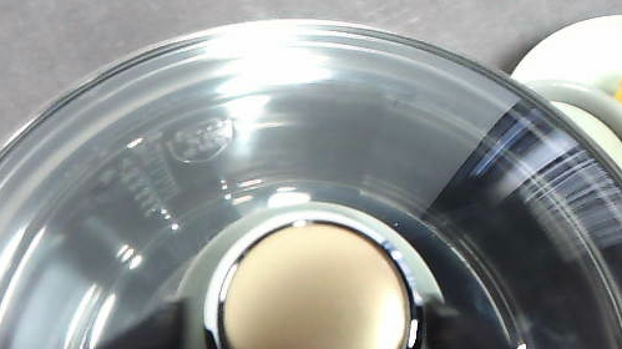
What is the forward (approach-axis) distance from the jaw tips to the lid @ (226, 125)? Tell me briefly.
Estimated 89 mm.
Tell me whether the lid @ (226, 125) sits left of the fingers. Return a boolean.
true
